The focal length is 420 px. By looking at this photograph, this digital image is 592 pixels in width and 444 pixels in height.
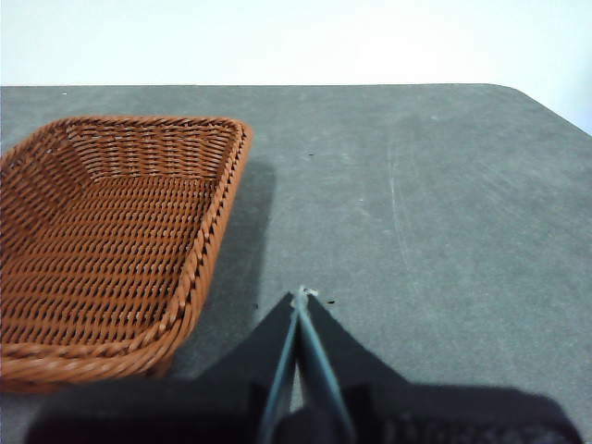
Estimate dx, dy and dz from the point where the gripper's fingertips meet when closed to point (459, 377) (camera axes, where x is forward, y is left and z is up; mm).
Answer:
(112, -91, -66)

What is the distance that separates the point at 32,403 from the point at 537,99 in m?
0.817

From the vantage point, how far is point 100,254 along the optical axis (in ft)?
1.052

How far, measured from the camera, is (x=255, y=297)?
0.296 meters

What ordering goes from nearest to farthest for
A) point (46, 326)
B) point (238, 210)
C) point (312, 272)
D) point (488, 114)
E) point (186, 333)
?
1. point (186, 333)
2. point (46, 326)
3. point (312, 272)
4. point (238, 210)
5. point (488, 114)

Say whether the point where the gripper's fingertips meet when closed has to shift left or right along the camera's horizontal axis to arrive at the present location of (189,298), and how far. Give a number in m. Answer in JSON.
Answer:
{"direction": "left", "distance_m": 0.061}

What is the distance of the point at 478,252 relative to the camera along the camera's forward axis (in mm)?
343

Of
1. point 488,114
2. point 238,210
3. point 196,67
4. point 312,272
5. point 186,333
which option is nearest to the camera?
point 186,333

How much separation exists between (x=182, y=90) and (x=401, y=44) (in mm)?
362

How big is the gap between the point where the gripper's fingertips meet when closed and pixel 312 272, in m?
0.186

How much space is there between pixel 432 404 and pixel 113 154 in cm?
42.4

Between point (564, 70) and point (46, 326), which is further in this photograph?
point (564, 70)

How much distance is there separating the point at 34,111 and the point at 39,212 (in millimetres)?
329

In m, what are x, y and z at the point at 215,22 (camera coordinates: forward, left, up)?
(0.643, 0.134, 0.305)

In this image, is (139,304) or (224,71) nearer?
(139,304)

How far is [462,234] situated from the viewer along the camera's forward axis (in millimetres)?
362

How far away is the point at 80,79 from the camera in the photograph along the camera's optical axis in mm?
687

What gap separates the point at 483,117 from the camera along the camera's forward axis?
23.51 inches

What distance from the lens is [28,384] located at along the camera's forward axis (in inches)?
8.64

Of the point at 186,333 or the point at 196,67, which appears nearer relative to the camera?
the point at 186,333

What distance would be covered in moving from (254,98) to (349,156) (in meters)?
0.246

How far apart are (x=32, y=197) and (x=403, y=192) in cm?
33.3

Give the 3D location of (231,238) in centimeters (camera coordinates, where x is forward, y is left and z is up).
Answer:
(35.1, 6.0, -1.5)

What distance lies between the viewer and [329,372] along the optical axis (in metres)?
0.082

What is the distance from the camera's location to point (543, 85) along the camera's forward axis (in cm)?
72.1

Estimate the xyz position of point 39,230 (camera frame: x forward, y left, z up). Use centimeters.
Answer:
(34.3, 21.6, -0.8)

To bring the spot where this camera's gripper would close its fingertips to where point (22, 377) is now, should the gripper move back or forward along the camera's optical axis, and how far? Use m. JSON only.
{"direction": "forward", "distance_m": 0.066}
